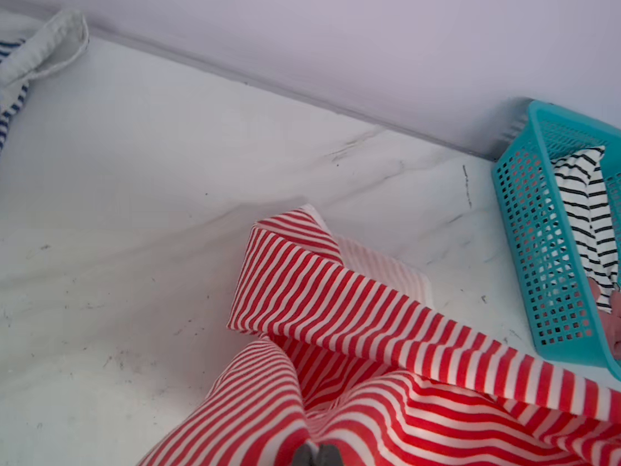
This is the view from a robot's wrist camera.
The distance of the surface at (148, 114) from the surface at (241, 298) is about 21.7 cm.
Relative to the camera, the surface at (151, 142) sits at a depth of 39.1 cm.
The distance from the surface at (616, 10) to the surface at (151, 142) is 51.3 cm.
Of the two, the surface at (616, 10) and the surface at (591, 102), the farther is the surface at (591, 102).
